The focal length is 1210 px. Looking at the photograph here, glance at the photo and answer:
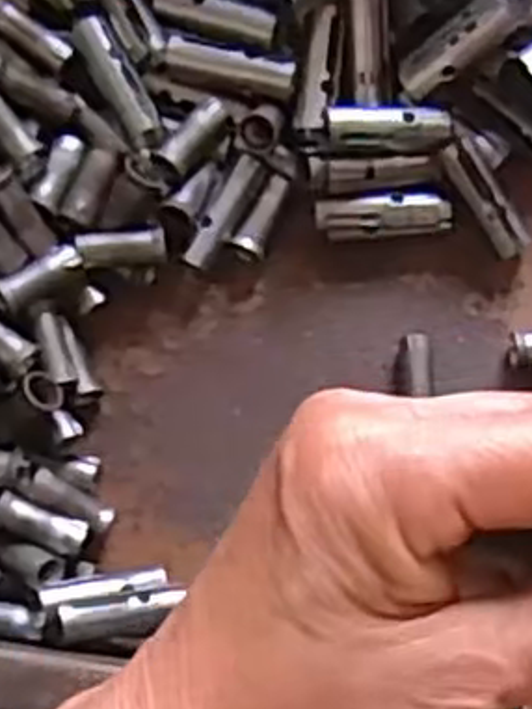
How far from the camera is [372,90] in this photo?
0.360m

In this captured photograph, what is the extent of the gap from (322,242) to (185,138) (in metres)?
0.049

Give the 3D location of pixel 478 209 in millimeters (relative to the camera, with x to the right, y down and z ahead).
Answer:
(62, -42, 351)

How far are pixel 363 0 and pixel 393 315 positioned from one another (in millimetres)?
89

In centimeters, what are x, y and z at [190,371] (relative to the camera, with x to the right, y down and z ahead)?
(-2.2, 0.5, 36.0)

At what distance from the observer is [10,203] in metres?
0.339

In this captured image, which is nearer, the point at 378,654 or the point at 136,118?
the point at 378,654

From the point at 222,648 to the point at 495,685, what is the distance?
0.051 m

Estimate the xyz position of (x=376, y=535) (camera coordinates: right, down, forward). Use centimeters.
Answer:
(1.9, 3.2, 20.9)

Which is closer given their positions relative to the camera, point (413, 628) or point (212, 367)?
point (413, 628)

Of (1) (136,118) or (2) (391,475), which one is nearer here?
(2) (391,475)

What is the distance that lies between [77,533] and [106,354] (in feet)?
0.187

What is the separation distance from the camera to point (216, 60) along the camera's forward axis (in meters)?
0.357

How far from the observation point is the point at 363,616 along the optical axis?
21.2cm

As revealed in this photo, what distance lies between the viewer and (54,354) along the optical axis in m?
0.346

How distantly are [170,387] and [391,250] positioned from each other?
77 mm

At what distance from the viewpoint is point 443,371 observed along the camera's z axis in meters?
0.353

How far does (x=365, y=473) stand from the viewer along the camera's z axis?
0.693 ft

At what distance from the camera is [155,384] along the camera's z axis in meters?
0.360

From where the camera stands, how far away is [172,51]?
357 millimetres

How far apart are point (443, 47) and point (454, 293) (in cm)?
6.9
